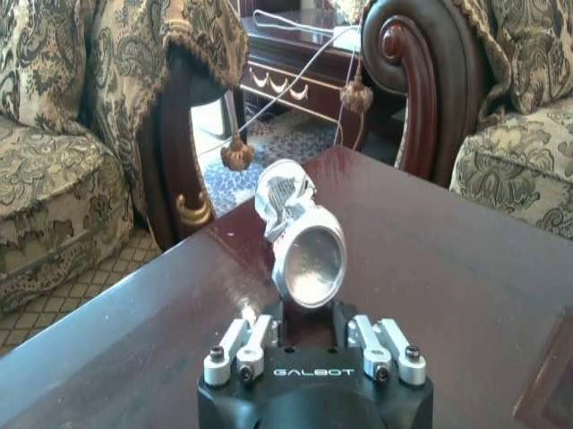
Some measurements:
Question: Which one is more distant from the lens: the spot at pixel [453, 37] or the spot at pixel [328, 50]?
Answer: The spot at pixel [328, 50].

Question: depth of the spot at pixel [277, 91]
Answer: 1238 millimeters.

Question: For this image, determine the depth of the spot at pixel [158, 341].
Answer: 214 millimeters.

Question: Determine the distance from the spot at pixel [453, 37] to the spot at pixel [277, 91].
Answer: 713 millimeters.

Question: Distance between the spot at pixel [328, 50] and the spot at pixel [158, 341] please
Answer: 957 millimeters.

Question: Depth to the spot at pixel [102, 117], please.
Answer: 673 millimeters.

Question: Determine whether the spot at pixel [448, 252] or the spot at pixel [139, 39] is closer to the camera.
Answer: The spot at pixel [448, 252].

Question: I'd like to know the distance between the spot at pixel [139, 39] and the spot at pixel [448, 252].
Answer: 609 millimeters.

